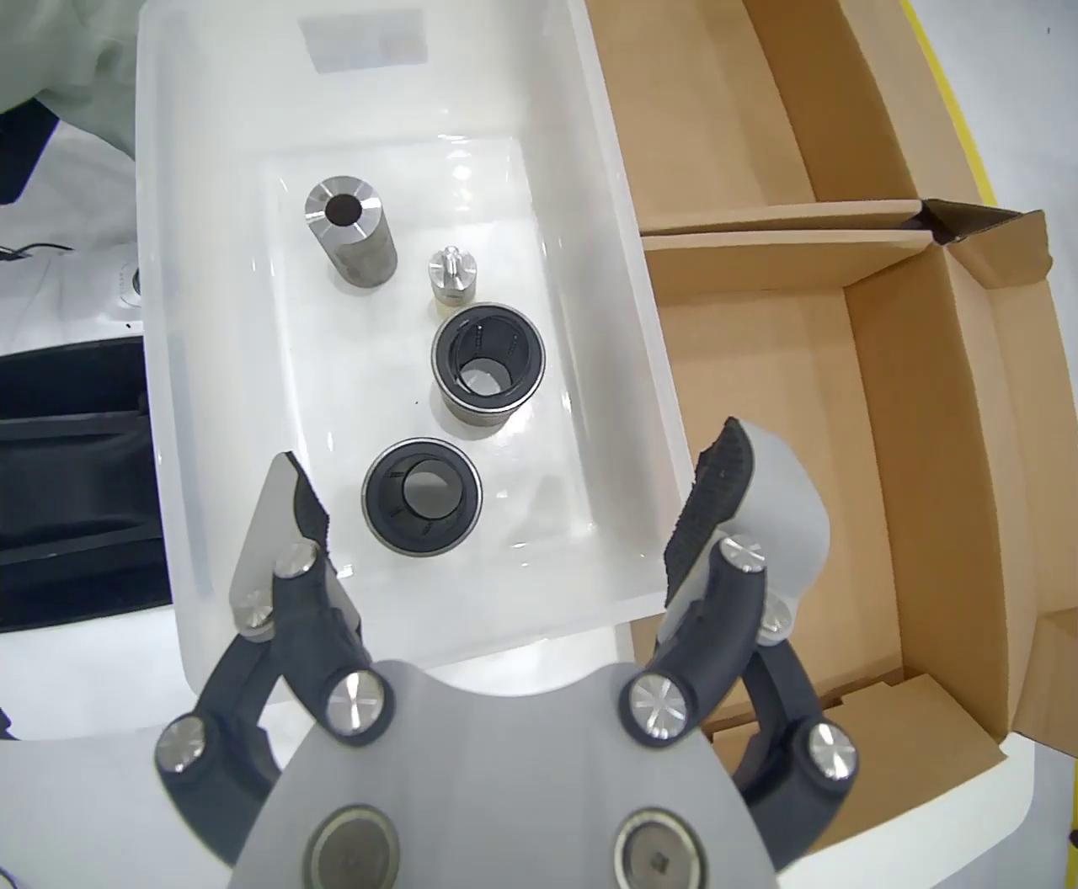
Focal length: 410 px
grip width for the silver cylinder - 0.035 meters
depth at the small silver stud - 0.202 meters
